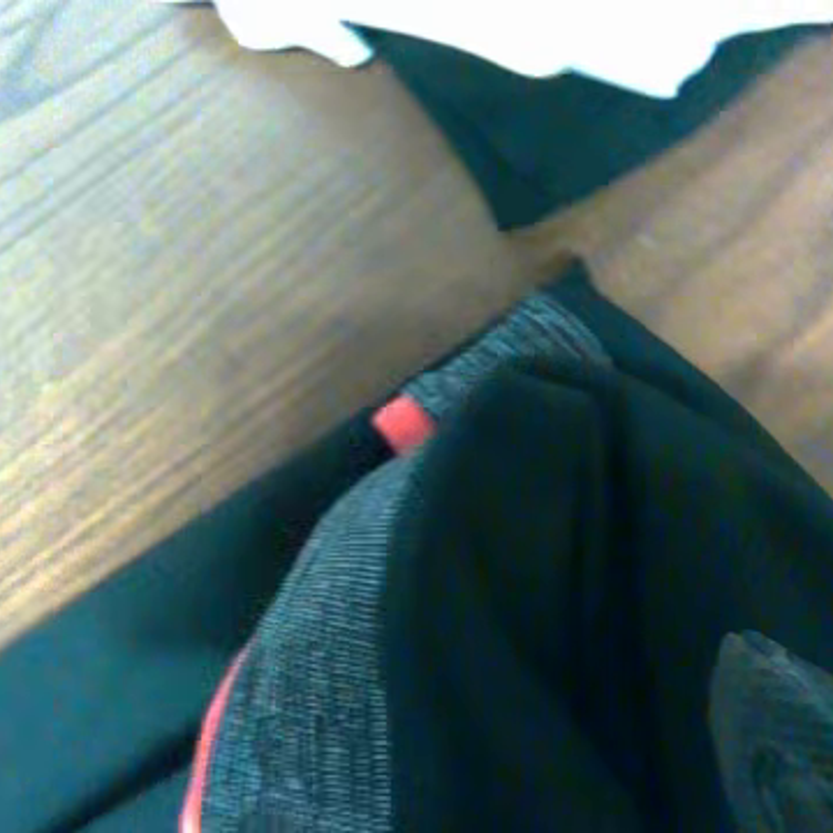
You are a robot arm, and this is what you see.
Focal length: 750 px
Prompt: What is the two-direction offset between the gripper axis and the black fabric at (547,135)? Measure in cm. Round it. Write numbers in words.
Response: five centimetres right / six centimetres up

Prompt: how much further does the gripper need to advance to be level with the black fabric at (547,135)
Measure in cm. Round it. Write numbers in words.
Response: twelve centimetres

